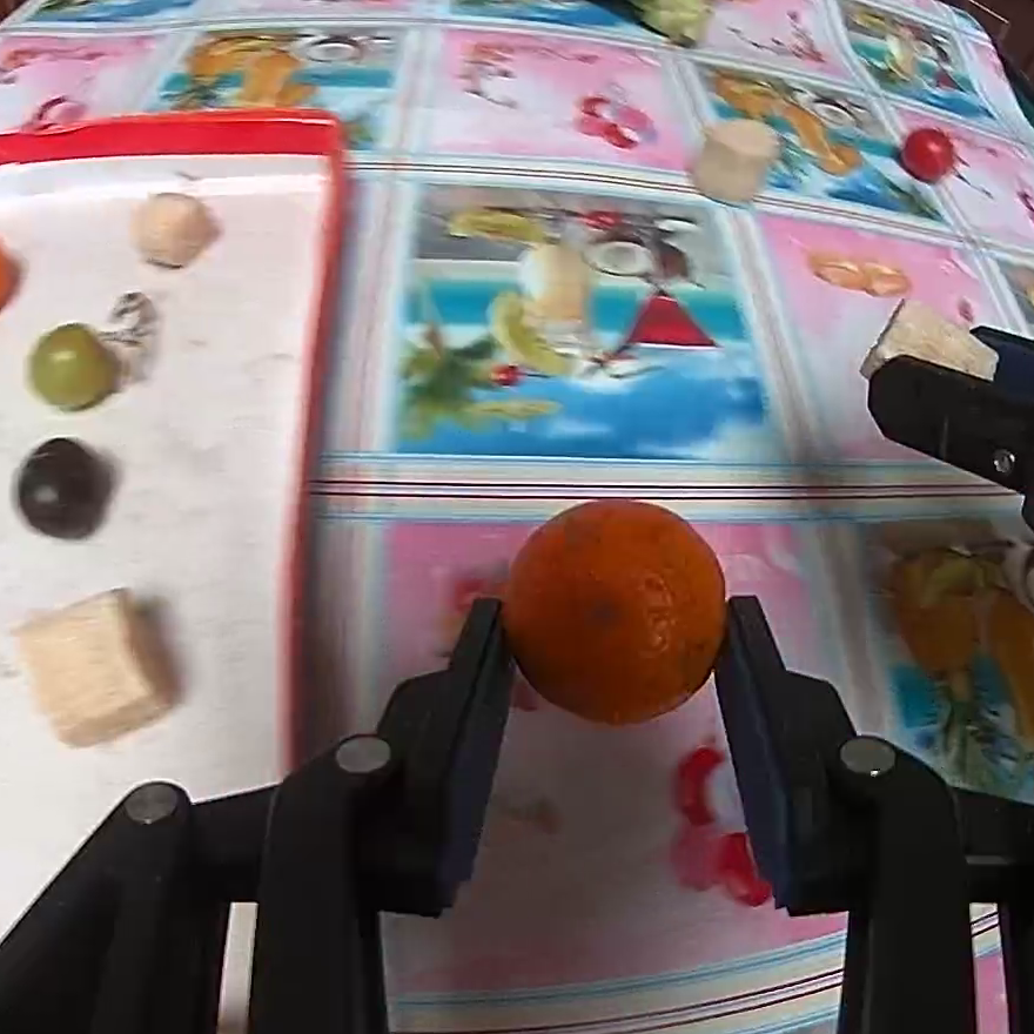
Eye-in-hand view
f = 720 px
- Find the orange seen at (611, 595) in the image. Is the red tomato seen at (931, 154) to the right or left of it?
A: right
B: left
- A
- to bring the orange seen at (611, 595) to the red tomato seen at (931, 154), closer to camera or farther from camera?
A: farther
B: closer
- A
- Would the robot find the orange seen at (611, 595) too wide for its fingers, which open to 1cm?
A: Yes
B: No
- A
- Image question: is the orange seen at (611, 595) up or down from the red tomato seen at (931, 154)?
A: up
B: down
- B
